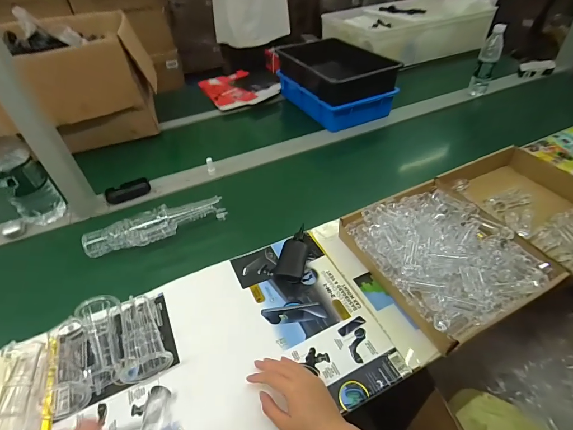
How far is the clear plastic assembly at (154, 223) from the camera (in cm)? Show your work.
Edge pixels: (82, 247), (221, 200)
True span ≈ 32.4 cm
Apparent span = √((221 - 82)² + (247 - 200)²) = 147 px
Focal length ≈ 310 px
Distance from the camera = focal length × true span / apparent span = 310 × 32.4 / 147 = 68.3 cm
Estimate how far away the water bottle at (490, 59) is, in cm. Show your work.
Edge pixels: (503, 23), (473, 96)
True span ≈ 29.2 cm
Apparent span = √((503 - 473)² + (96 - 23)²) = 79 px
Distance from the camera = focal length × true span / apparent span = 310 × 29.2 / 79 = 114.6 cm
